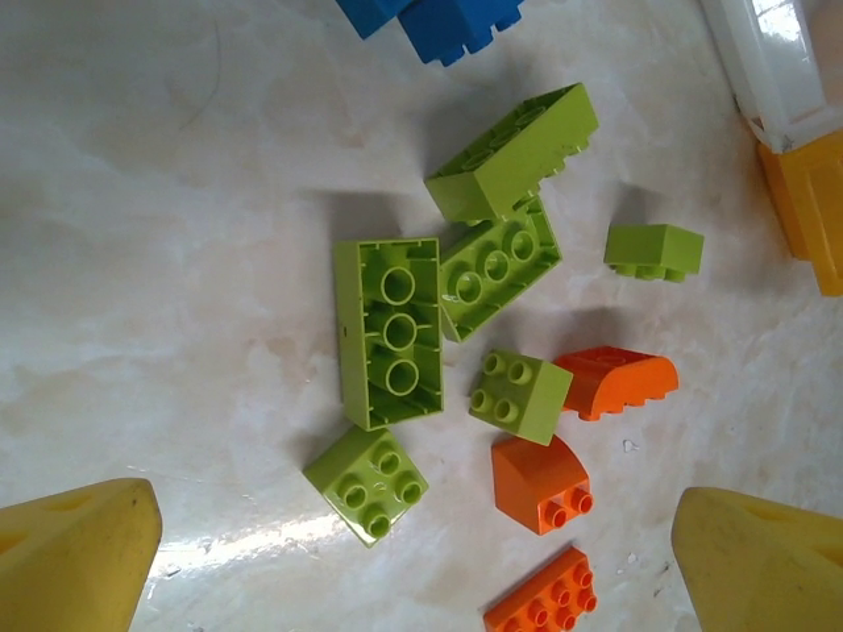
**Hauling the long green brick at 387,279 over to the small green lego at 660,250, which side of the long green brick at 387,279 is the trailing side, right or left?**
left

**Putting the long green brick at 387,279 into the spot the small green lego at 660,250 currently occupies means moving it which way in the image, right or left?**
right

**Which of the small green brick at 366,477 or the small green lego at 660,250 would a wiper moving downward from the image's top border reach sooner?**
the small green lego

